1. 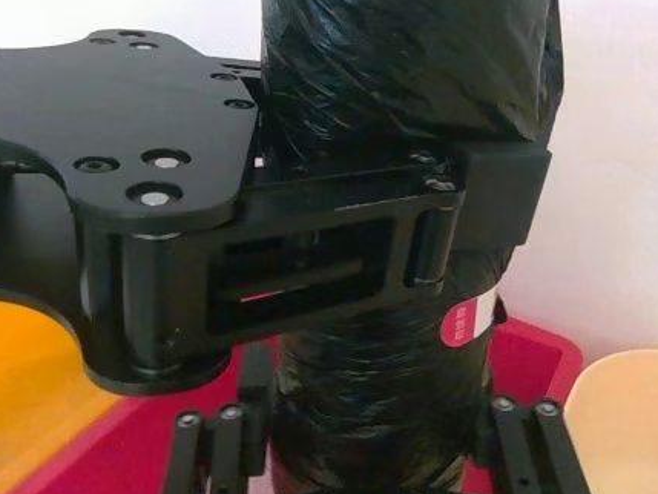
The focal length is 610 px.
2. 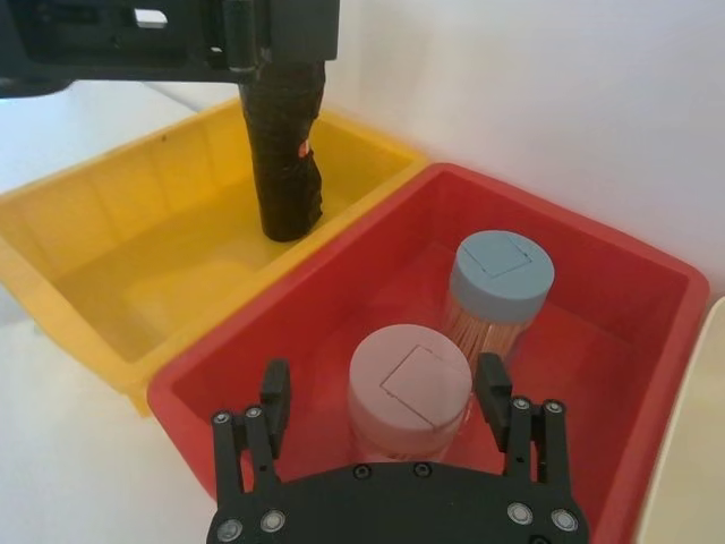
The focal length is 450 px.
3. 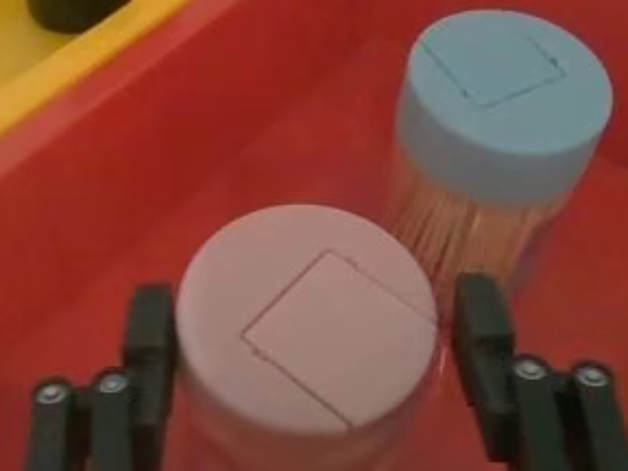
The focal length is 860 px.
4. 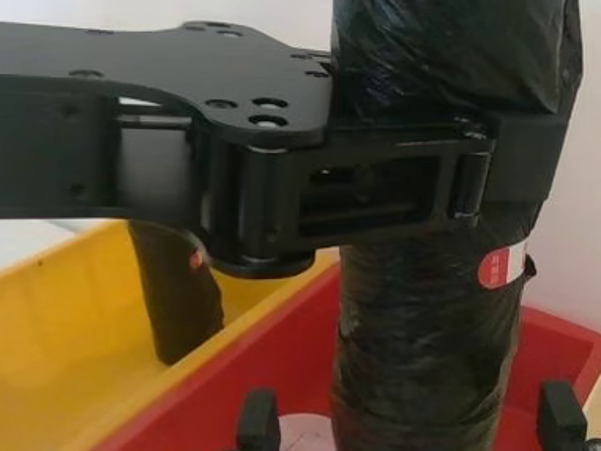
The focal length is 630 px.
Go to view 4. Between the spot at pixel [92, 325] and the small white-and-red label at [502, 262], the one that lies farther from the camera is the spot at pixel [92, 325].
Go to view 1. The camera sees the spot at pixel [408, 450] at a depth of 139 mm.
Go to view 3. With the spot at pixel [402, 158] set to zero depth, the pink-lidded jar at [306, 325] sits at -58 mm.
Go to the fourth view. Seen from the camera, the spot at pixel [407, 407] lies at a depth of 156 mm.
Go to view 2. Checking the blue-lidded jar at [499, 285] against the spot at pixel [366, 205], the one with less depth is the blue-lidded jar at [499, 285].
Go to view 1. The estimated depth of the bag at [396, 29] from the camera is 91 mm.
